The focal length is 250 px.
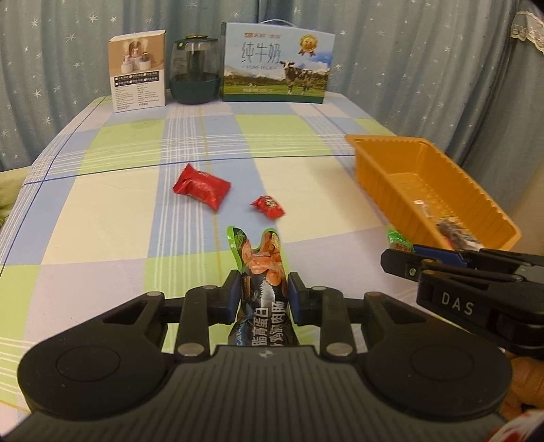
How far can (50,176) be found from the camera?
1.030ft

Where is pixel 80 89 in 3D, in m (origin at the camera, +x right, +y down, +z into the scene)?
(-0.613, -0.418, 0.600)

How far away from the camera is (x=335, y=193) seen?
356 mm

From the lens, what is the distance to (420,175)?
42.1 cm

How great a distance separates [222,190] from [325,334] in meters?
0.26

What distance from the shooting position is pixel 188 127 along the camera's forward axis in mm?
454

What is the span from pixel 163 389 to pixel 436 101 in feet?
4.30

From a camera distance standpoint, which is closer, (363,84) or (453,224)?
(453,224)

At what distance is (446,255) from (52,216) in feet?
1.47

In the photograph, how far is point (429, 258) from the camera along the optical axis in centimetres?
14.3

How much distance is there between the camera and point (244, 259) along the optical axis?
0.510 feet

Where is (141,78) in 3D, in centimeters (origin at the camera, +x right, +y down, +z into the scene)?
(-28.3, -31.2, 47.0)

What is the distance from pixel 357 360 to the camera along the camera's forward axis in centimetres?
5.6

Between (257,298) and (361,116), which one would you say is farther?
(361,116)

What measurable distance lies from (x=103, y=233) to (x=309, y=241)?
245 mm

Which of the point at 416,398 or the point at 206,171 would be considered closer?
the point at 416,398

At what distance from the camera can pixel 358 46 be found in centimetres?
70.7

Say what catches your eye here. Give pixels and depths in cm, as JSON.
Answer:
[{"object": "long dark sausage stick packet", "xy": [260, 272], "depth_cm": 14.2}]
